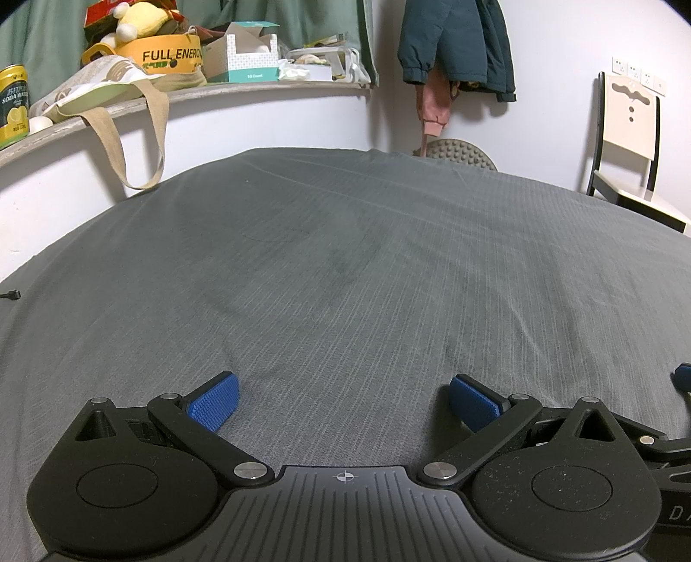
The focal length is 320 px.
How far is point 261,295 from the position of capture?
0.218 meters

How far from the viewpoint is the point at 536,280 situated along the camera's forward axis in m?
0.233

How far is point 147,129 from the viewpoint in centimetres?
41.1

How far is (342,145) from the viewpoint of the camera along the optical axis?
3.455ft

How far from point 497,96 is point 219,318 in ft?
4.944

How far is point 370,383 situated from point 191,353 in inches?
4.04

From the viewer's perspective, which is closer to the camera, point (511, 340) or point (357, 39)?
point (511, 340)

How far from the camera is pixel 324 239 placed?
28.0 cm

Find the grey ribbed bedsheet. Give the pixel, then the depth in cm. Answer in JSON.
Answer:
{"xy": [345, 259], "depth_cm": 25.3}

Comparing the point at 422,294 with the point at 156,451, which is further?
the point at 422,294

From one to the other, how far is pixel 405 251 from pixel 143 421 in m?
0.227

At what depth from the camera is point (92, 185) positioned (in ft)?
1.189

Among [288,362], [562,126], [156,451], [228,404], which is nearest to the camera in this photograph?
[156,451]

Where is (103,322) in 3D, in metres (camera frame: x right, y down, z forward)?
(-0.178, 0.007, 0.195)

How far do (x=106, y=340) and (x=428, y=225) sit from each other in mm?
289

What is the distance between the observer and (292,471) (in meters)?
0.064

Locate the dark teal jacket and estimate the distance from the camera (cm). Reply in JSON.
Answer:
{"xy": [457, 39], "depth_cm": 79.3}

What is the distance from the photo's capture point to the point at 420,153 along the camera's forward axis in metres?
1.308

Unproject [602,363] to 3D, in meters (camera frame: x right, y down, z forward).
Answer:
(0.162, 0.032, 0.162)
